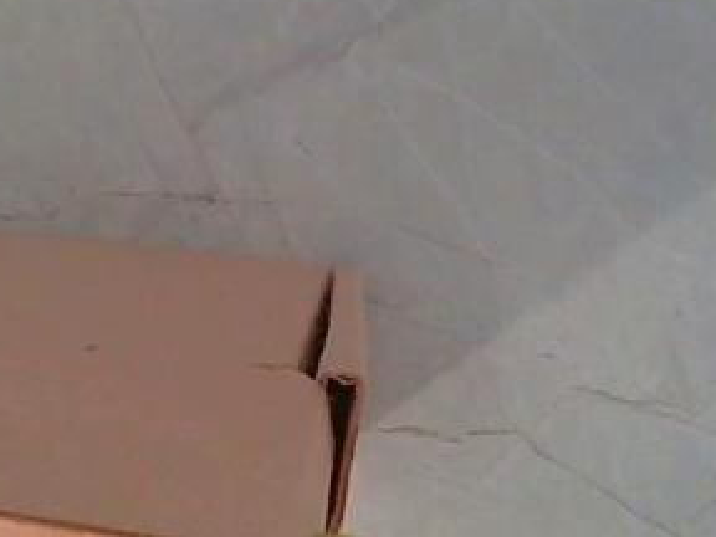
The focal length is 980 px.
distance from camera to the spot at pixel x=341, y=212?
The distance between the lens and the spot at pixel x=341, y=212 is 0.213 m.
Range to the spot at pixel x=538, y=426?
The distance from the camera to the spot at pixel x=538, y=426 is 0.213 m.
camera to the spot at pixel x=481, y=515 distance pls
In camera coordinates, the spot at pixel x=481, y=515 has a depth of 0.214 m.
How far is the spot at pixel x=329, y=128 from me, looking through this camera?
The distance from the camera to the spot at pixel x=329, y=128 is 0.213 m.
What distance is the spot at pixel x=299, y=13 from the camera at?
Relative to the camera, the spot at pixel x=299, y=13 sits at a depth of 0.212 m.
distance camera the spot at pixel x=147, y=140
The spot at pixel x=147, y=140 lies at roughly 0.214 m from the camera.
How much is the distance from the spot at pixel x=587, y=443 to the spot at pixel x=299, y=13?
distance from the spot at pixel x=587, y=443 to the spot at pixel x=299, y=13 is roughly 0.112 m
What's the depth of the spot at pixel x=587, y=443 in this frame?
The spot at pixel x=587, y=443 has a depth from the camera of 0.213 m.
